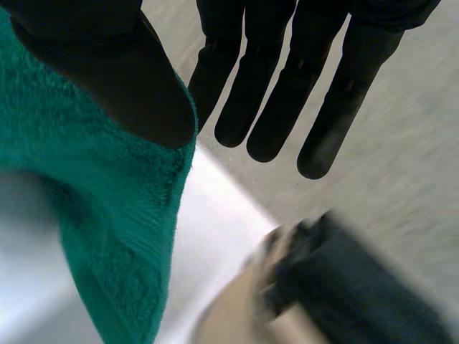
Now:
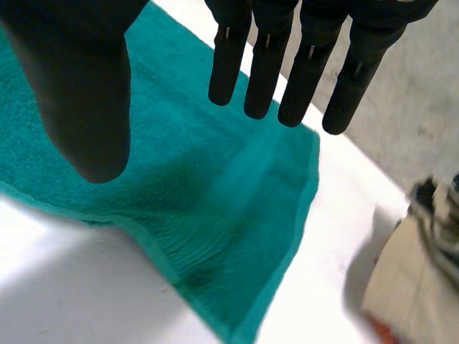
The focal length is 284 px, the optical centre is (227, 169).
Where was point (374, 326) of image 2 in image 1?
out of view
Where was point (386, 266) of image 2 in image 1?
[215, 311]
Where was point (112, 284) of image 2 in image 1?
out of view
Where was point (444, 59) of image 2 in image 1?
[304, 130]
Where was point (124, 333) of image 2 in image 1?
out of view
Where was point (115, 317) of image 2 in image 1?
out of view
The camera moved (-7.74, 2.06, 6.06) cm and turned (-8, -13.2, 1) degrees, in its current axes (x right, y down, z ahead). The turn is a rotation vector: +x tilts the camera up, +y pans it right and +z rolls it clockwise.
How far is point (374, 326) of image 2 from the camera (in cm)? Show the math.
Match in image 1: out of view, so can't triangulate
Estimated depth: about 25.6 cm
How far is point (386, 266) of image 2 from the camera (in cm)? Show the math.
Match in image 1: (215, 311)
Lens distortion: small
With the camera's turn undone = (215, 311) rotated by (8, 13.2, -1) degrees = (282, 266)
Disparity in x = 282 - 386 = -104 px
Pixels from centre = 282 - 227 = 55 px
Depth = (focal length * move right - pixels from centre * move ahead) / disparity = (284 * (-7.74) - 55 * 6.06) / (-104) = (-2198.16 - 333.3) / (-104) = -2531.46 / (-104) = 24.3 cm
